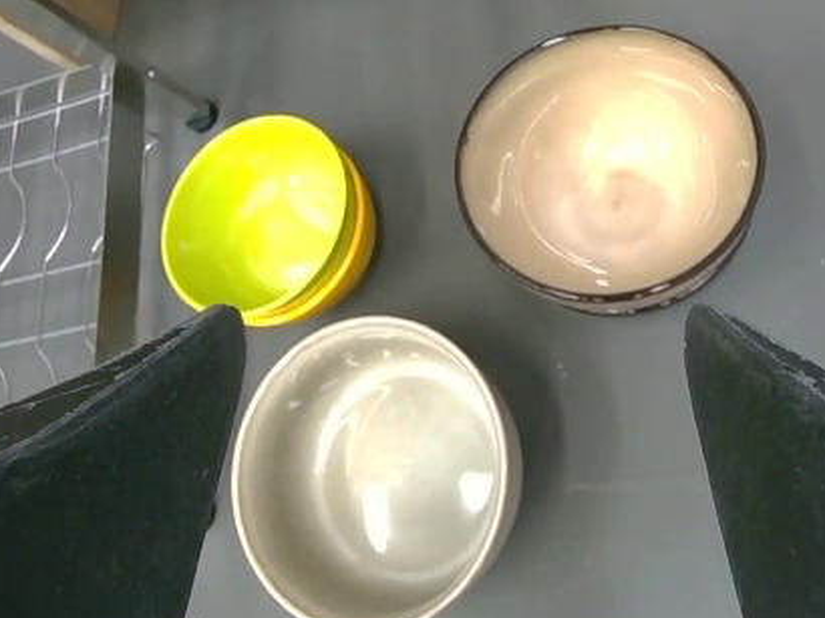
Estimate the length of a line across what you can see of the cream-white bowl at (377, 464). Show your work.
Real size ≈ 14.5 cm
Edge pixels: (268, 376), (474, 582)
Size in pixels = sqrt((474 - 268)^2 + (582 - 376)^2) = 291 px
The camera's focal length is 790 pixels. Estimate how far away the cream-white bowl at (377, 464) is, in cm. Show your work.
Depth = focal length * real size / size in pixels = 790 * 14.5 / 291 = 39.4 cm
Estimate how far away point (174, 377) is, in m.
0.113
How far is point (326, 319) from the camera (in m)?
0.470
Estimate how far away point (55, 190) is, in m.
0.578
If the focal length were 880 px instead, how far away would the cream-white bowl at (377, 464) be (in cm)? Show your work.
Depth = focal length * real size / size in pixels = 880 * 14.5 / 291 = 43.8 cm
